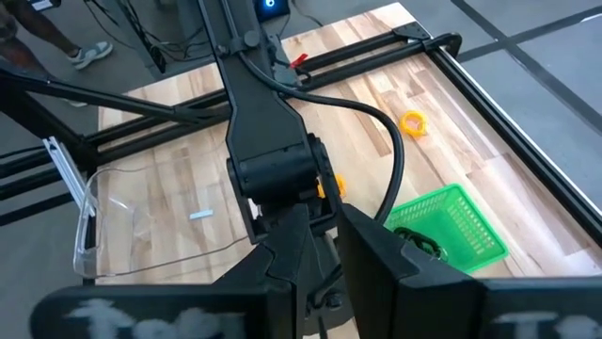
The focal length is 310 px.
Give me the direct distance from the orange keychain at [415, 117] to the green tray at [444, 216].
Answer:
197 millimeters
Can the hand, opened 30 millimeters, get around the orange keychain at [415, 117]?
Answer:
Nope
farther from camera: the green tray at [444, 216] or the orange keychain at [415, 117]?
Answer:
The orange keychain
